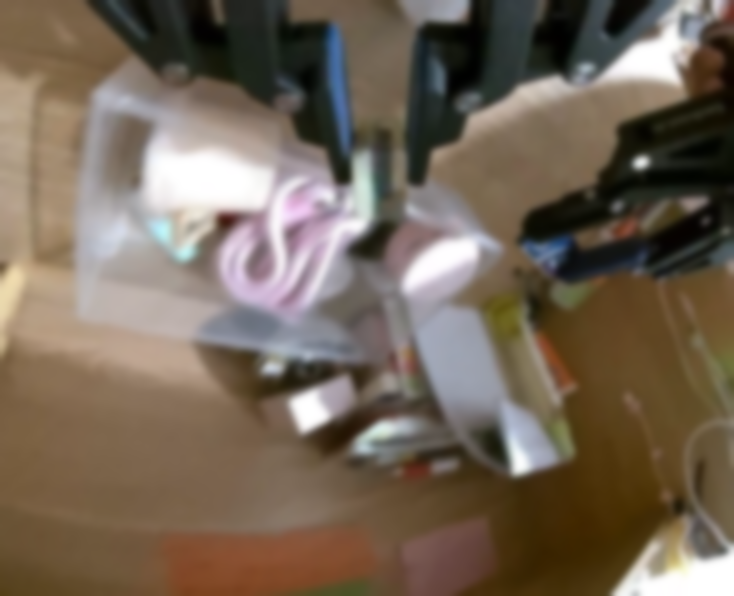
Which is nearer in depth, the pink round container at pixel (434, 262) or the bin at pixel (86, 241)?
It's the bin.
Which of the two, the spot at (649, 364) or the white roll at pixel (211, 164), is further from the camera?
The spot at (649, 364), it's more distant.
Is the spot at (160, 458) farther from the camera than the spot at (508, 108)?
yes
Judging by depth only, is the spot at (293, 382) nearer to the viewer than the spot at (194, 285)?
no
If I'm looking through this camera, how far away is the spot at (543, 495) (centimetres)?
Estimated at 43.5 centimetres.
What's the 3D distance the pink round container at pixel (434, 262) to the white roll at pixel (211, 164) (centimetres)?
Around 14.1 centimetres.
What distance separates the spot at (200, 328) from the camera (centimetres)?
Roughly 25.3 centimetres.
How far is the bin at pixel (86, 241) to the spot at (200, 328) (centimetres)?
They're about 11.3 centimetres apart.
